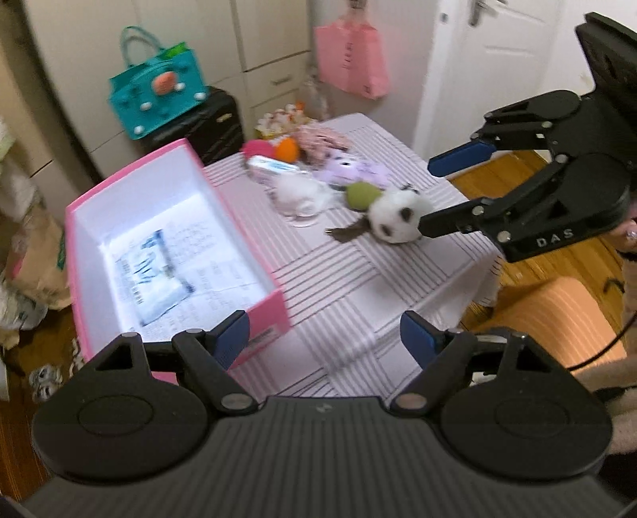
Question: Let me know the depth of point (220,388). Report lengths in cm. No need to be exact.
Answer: 6

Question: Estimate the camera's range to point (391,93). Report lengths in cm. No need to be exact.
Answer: 93

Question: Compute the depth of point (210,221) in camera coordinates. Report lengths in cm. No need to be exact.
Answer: 41

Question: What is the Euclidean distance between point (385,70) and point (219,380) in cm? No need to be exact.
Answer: 105

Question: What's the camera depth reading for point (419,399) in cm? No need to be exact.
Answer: 6

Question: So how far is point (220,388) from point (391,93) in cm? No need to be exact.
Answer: 107

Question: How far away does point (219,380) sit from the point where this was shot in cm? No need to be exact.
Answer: 7

